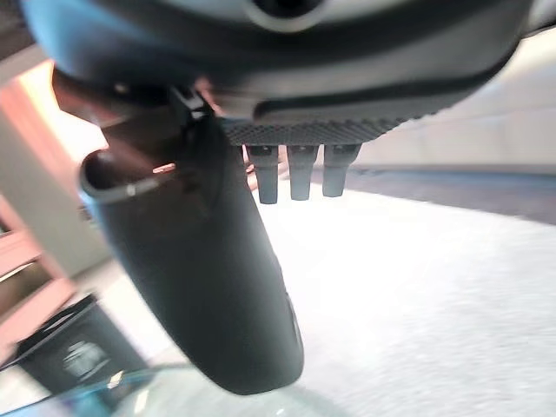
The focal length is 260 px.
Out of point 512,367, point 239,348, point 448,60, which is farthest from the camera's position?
point 512,367

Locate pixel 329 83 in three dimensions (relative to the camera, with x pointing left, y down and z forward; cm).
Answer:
(-1.1, -2.7, 5.4)

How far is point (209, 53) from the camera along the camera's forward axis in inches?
1.85

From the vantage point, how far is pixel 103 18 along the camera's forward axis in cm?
4.3

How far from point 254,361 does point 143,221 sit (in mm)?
52

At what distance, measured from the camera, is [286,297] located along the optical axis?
0.277 feet

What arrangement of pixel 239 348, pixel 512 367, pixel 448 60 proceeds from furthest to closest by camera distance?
pixel 512 367 > pixel 239 348 > pixel 448 60

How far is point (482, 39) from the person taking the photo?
4.3cm

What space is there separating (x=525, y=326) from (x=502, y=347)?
5.4 centimetres

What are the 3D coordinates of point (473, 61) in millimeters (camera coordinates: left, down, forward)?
(-35, -28, 47)

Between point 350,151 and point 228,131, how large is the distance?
5.7 cm

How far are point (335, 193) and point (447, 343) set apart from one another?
0.481 meters

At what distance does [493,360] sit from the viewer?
0.400 m

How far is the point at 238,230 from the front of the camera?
0.064 metres

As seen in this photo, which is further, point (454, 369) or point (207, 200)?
point (454, 369)

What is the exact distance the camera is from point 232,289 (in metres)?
0.067

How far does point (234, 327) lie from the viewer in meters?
0.072

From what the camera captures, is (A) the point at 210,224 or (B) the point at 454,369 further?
(B) the point at 454,369

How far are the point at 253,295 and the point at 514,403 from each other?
0.475 m

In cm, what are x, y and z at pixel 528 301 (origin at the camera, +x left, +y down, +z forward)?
(-43.1, 14.6, 44.8)

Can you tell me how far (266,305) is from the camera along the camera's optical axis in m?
0.074
